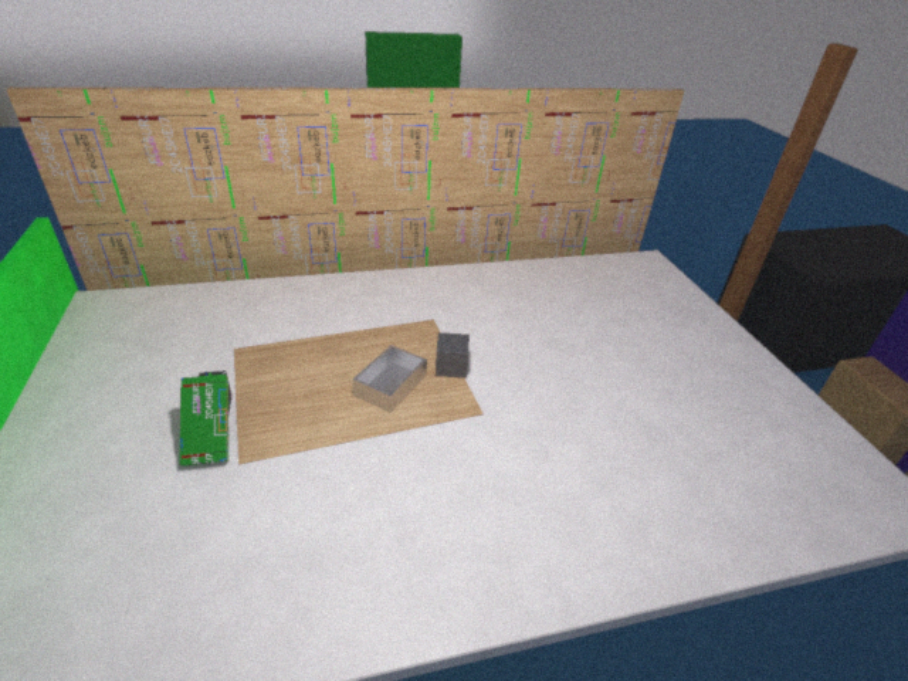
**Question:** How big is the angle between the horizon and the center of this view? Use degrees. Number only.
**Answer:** 37

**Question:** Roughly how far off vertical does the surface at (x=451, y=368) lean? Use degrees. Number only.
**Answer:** 0

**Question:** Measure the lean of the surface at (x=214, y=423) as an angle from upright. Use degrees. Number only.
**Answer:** 55

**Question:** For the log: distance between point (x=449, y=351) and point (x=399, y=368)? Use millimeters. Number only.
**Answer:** 106

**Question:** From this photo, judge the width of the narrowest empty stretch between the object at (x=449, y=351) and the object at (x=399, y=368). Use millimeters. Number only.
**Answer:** 16

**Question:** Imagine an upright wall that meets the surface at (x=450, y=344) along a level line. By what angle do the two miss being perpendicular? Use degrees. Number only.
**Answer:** 0

